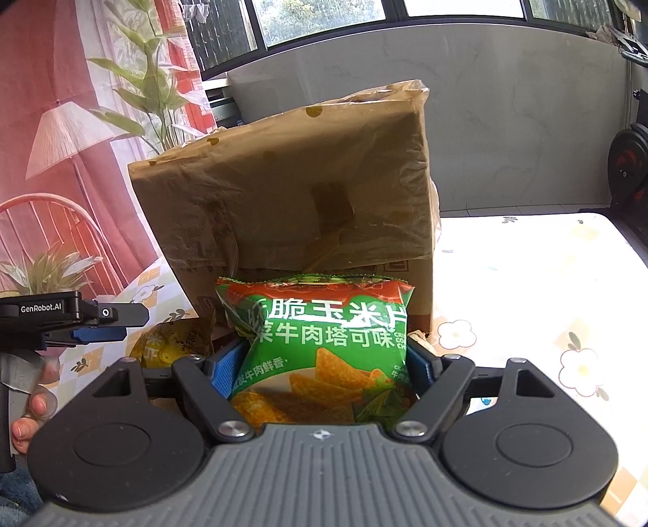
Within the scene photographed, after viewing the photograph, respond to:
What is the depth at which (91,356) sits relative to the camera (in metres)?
0.38

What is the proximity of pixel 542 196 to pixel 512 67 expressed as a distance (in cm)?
71.5

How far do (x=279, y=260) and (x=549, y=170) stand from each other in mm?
1661

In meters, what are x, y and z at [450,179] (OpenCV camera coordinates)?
(0.665, -0.451, 1.406)

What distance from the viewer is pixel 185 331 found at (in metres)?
0.26

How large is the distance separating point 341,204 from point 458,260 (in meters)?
0.23

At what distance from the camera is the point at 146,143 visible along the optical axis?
61.3 cm

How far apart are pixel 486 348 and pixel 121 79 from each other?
0.86m

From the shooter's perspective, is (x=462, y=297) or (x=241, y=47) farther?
(x=241, y=47)

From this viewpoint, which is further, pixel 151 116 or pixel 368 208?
pixel 151 116

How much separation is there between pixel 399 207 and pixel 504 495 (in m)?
0.20

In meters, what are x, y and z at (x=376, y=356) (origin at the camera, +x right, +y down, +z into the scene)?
(0.021, 0.033, 0.108)

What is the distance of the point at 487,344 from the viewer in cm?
25.3

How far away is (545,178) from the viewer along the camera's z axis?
125.0cm

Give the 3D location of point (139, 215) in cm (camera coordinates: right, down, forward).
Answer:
(-43.1, -12.4, 62.0)

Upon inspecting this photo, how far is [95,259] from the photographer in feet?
1.68

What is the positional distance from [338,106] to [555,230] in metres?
0.41

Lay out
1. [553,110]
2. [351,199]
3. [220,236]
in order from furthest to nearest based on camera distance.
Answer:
[553,110] → [220,236] → [351,199]

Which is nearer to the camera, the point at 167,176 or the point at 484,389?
the point at 484,389

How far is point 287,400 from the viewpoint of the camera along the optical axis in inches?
3.99

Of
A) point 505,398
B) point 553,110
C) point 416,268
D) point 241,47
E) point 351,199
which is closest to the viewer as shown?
point 505,398

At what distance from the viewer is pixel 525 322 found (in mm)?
256

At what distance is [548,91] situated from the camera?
3.220 feet
